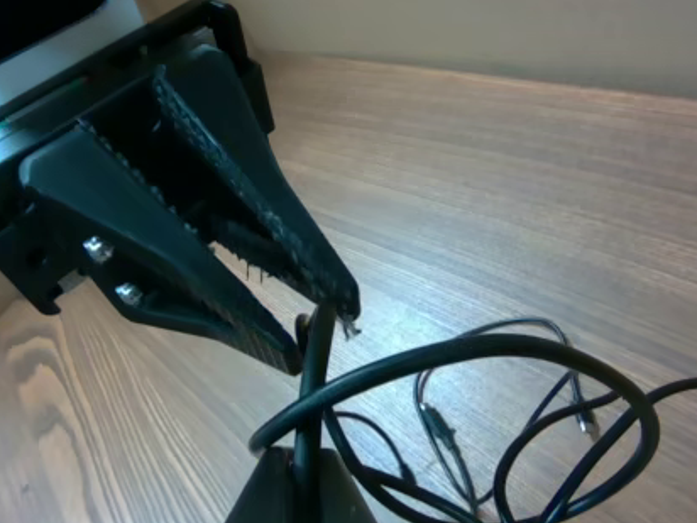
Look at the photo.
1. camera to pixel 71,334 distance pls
710 millimetres
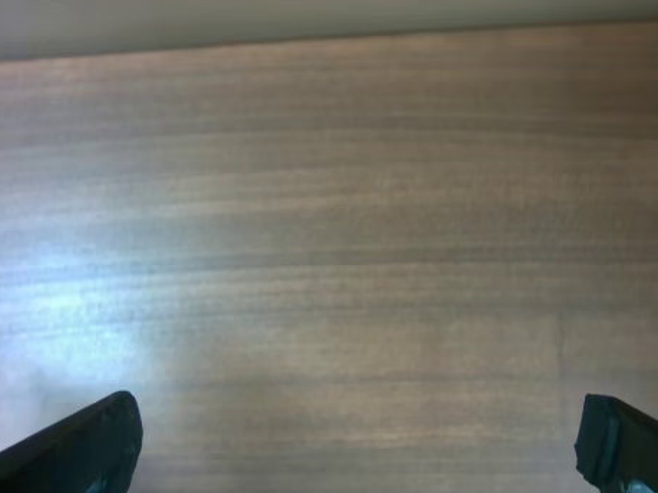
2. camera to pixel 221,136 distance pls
457 millimetres
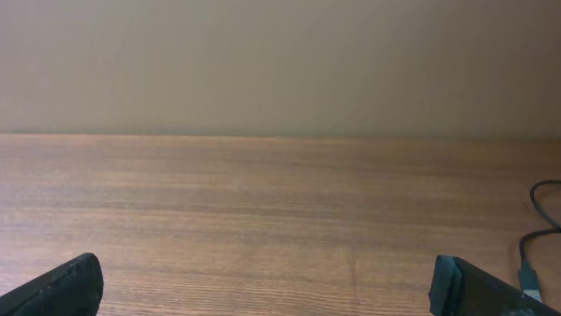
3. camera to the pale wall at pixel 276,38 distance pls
572 millimetres
